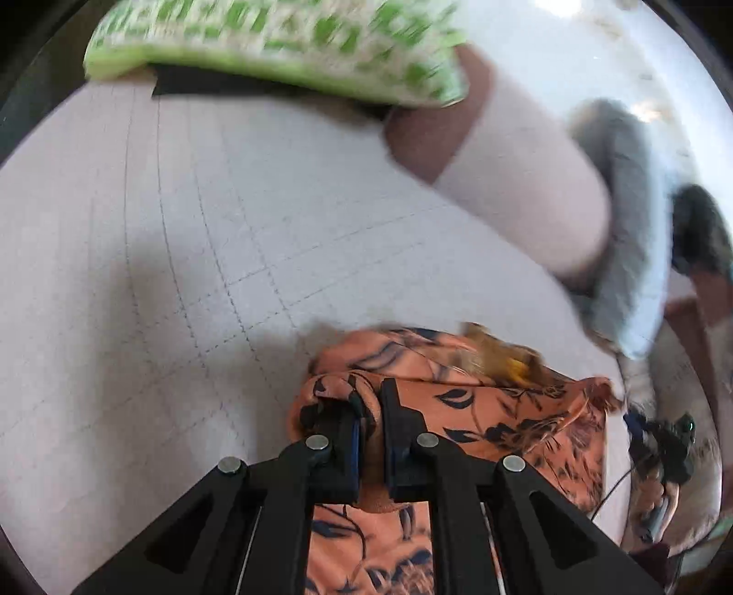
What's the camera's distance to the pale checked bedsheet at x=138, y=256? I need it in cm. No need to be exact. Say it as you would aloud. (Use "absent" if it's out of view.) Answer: fifteen centimetres
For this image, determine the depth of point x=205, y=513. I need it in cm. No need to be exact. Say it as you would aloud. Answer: five centimetres
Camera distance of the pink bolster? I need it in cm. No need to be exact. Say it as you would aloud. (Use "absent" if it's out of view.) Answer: thirty-nine centimetres
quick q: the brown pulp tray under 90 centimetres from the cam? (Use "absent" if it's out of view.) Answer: absent
